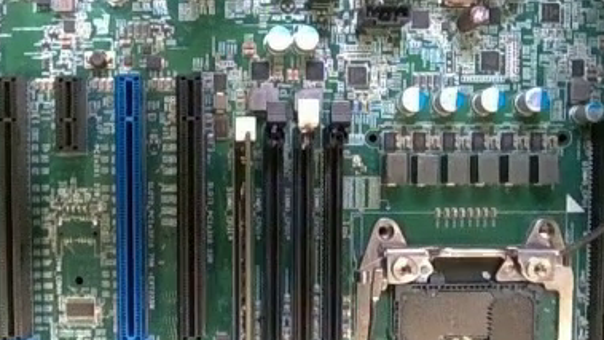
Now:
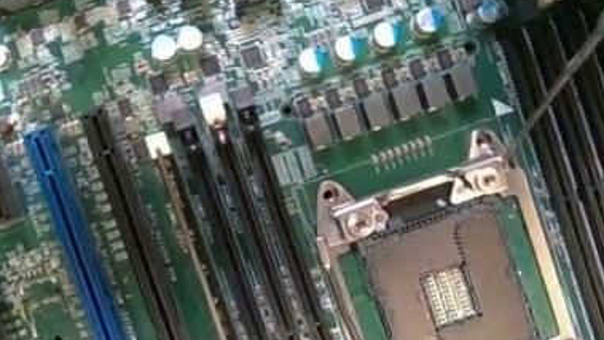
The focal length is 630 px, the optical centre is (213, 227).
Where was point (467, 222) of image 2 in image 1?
[504, 302]
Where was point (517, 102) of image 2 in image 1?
[589, 205]
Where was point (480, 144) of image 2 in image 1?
[541, 232]
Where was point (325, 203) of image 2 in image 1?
[378, 238]
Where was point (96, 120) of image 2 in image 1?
[191, 84]
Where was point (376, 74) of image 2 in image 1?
[467, 133]
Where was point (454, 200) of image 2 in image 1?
[500, 277]
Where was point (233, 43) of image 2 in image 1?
[343, 57]
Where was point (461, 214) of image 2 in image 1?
[501, 292]
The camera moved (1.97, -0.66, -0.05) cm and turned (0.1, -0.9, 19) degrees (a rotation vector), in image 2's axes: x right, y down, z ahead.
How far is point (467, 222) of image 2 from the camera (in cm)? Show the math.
Match in image 1: (504, 302)
Lens distortion: small
Corrected for the turn = (504, 302) rotated by (-0.1, 0.9, -19) degrees = (525, 202)
Disparity in x = 525 - 467 = 58 px
Pixels from centre = 525 - 213 = 312 px
Depth = (focal length · move right - pixels from centre · move ahead) / disparity = (630 · 1.97 - 312 · (-0.05)) / 58 = (1241.1 - (-15.6)) / 58 = 1256.7 / 58 = 21.7 cm
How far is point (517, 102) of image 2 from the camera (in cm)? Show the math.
Match in image 1: (589, 205)
Lens distortion: small
Corrected for the turn = (589, 205) rotated by (-0.1, 0.9, -19) degrees = (574, 82)
Disparity in x = 574 - 517 = 57 px
Pixels from centre = 574 - 213 = 361 px
Depth = (focal length · move right - pixels from centre · move ahead) / disparity = (630 · 1.97 - 361 · (-0.05)) / 57 = (1241.1 - (-18.05)) / 57 = 1259.15 / 57 = 22.1 cm
